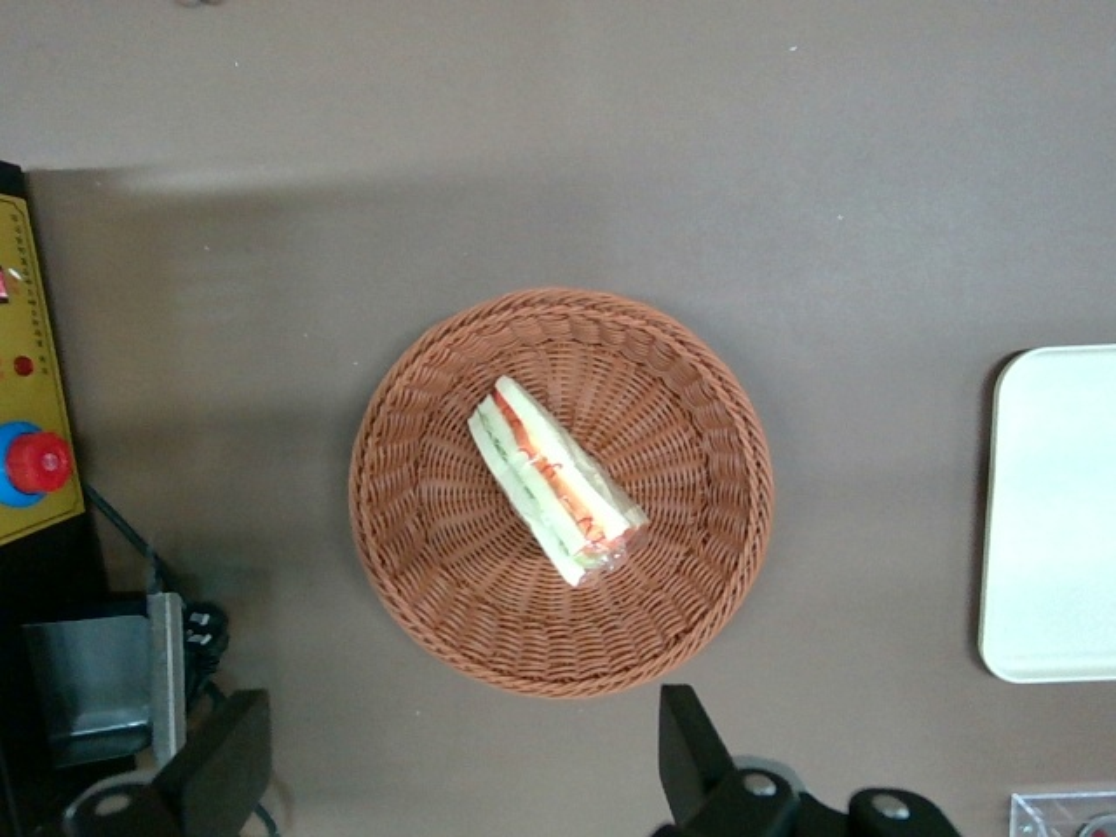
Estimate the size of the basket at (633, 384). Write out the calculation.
Actual span ~ 28.9 cm
Opposite edges: (351, 493), (771, 493)
Span in pixels = 771 - 351 = 420 px
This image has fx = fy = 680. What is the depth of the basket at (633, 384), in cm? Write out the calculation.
Depth = focal length * actual span / span in pixels = 680 * 28.9 / 420 = 46.8 cm
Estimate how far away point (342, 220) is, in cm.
49.3
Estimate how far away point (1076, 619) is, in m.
0.530
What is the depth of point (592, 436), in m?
0.496
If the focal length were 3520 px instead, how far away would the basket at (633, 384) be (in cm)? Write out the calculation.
Depth = focal length * actual span / span in pixels = 3520 * 28.9 / 420 = 242.2 cm
